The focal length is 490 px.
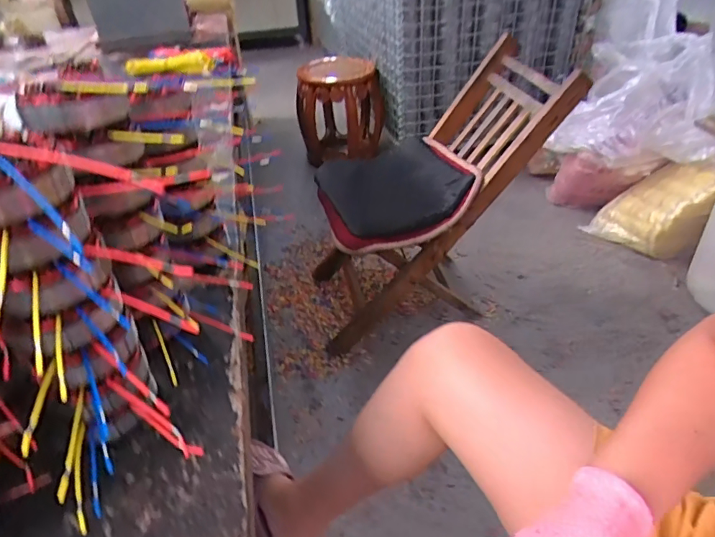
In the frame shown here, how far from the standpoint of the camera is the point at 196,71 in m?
1.334

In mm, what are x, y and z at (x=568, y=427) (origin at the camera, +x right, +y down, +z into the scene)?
(210, 158, 484)

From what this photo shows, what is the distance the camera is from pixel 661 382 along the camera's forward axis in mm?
347

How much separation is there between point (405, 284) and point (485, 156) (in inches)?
13.11

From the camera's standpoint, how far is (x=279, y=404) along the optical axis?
111.5cm

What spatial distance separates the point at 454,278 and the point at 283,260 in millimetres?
523

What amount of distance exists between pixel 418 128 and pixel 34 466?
4.946 feet

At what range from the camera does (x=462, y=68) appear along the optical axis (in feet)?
5.039

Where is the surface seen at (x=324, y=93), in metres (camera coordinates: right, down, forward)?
(-0.115, -0.617, 1.712)

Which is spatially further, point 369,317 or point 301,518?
point 369,317

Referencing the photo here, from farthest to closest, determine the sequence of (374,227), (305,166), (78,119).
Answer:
1. (305,166)
2. (374,227)
3. (78,119)

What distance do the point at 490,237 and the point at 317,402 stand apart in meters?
0.755

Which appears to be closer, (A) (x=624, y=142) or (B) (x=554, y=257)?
(A) (x=624, y=142)

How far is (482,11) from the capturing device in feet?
4.552

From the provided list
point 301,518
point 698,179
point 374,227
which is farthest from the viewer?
point 698,179

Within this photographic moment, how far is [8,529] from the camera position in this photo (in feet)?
1.283

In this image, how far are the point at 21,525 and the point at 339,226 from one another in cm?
75.7

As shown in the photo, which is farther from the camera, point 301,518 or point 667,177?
point 667,177

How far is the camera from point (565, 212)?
1591 mm

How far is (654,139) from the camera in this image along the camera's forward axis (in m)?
1.295

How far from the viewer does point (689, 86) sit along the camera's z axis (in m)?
1.320

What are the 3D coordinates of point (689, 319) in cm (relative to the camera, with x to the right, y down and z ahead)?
(84.6, 12.9, 123.9)

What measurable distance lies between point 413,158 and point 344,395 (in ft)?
1.916
